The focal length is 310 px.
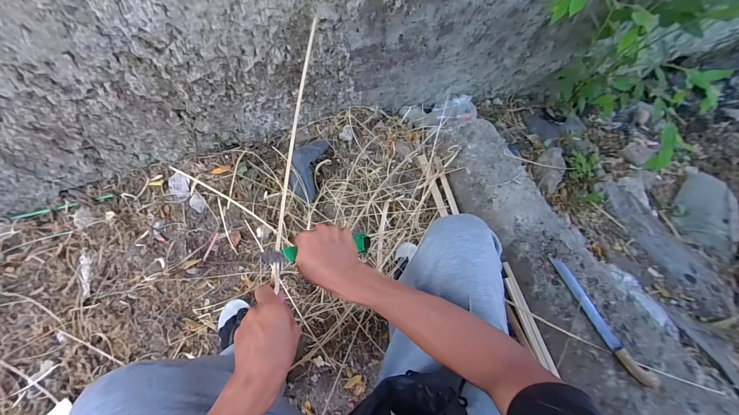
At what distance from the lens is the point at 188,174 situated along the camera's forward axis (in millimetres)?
850

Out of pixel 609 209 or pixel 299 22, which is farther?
pixel 609 209

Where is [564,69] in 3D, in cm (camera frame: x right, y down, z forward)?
(83.1, -59.0, 132.0)

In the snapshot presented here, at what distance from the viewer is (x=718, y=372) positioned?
86.3cm

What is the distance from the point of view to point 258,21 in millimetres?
636

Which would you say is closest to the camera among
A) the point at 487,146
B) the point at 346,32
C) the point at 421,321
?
the point at 421,321

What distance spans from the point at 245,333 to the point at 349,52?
0.710 meters

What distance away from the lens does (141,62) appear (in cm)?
61.5

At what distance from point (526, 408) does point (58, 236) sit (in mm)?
1127

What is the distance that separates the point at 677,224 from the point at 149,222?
180.8cm

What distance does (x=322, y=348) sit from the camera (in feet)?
2.587

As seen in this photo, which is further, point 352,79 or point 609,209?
point 609,209

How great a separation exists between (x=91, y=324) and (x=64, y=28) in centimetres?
66.8

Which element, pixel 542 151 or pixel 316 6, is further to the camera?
pixel 542 151

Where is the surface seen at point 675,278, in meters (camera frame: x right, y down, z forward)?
(1.006, 0.234, 1.019)

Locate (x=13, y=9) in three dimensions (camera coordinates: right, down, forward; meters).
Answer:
(-0.556, -0.309, 0.484)

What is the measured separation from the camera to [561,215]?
1078mm

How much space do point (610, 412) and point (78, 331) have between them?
1264 mm

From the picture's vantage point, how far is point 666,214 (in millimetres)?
1197

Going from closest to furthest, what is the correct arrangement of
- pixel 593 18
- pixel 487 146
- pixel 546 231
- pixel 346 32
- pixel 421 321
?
pixel 421 321 → pixel 346 32 → pixel 546 231 → pixel 487 146 → pixel 593 18

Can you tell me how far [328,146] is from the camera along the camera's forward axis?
92.6 cm

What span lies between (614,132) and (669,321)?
37.19 inches

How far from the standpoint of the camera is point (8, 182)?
0.734 meters
